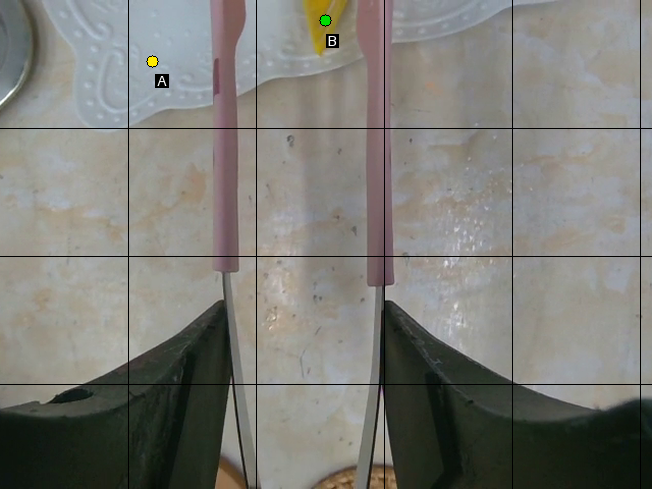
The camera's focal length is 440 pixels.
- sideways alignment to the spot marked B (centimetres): right 0.7
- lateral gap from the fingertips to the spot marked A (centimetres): left 8.0
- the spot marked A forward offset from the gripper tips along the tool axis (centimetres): 13.4
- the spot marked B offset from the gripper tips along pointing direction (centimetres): 12.1
